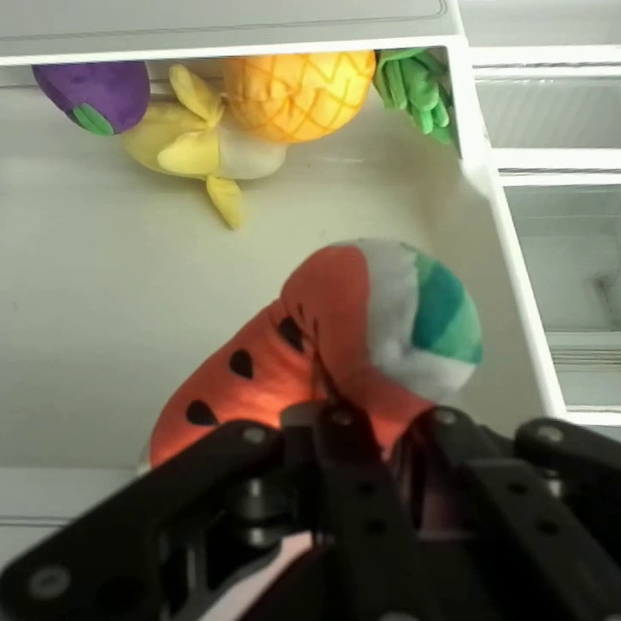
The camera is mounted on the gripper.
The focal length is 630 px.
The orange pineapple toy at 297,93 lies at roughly 38.9 cm from the camera.
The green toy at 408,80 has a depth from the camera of 38.7 cm.
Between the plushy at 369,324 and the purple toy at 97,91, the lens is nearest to the plushy.
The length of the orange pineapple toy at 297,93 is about 8.8 cm.
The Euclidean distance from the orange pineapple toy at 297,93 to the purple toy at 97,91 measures 13.0 cm.
